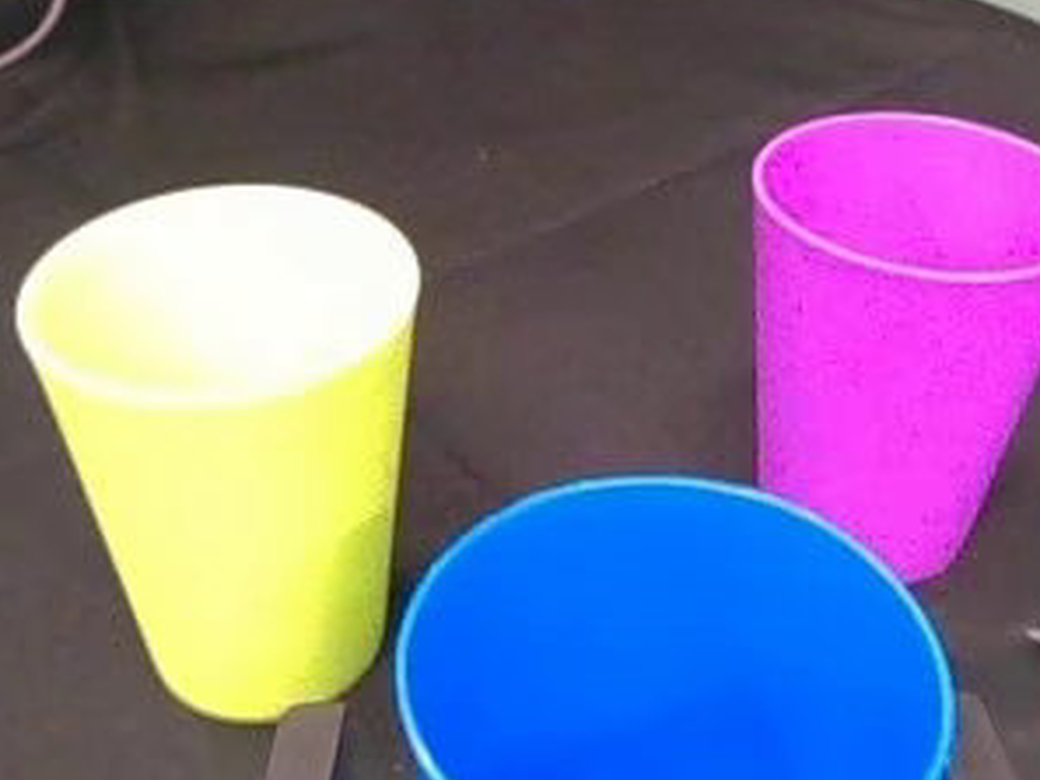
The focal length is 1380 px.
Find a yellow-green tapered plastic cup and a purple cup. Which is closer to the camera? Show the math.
Yellow-green tapered plastic cup: at (215, 334), depth ≈ 25.3 cm
Purple cup: at (922, 239), depth ≈ 29.4 cm
Compare the depths: 25.3 < 29.4
Answer: yellow-green tapered plastic cup
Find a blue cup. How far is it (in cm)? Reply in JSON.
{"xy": [681, 704], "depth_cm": 20.0}
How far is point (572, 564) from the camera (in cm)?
18.7
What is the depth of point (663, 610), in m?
0.19
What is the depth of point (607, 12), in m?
0.54
